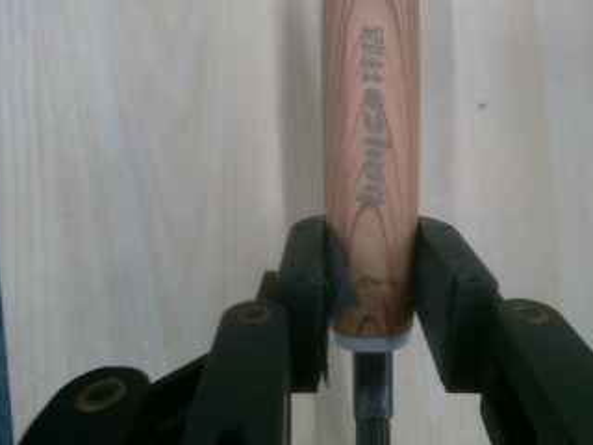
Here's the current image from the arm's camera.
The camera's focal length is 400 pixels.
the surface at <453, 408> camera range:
0.147m
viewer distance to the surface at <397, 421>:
0.148m
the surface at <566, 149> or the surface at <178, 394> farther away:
the surface at <566, 149>
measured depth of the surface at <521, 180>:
0.139m
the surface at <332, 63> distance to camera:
0.088m
